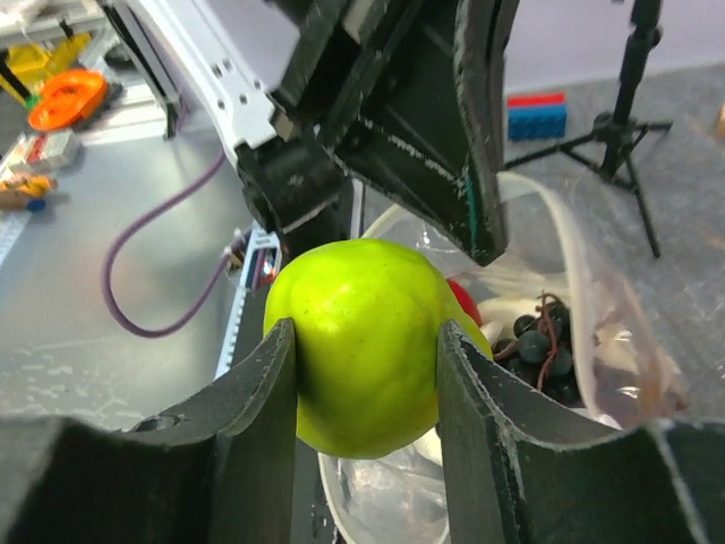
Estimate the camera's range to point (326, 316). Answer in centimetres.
13.9 centimetres.
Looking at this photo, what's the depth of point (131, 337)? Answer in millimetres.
510 millimetres.
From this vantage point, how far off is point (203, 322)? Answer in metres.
0.502 metres.
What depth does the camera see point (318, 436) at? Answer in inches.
5.7 inches.
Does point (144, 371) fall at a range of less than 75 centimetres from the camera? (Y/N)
Y.
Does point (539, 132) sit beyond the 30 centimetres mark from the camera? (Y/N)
Y.
